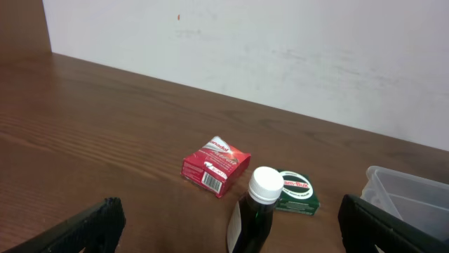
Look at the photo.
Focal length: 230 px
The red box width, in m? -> 0.07
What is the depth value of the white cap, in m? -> 0.20
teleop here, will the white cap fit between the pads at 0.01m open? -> No.
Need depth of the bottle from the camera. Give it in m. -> 0.21
